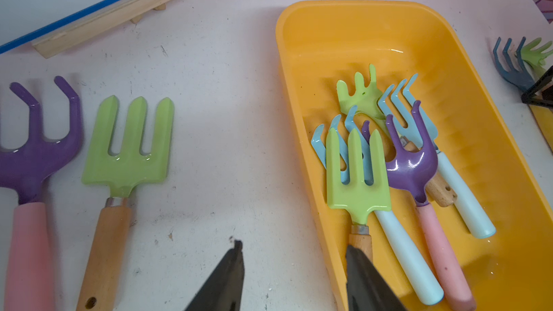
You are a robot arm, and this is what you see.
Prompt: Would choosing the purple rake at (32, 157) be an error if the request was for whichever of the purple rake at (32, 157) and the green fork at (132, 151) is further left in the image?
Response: no

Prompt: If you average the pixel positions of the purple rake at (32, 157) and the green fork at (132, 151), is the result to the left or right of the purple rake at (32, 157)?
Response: right

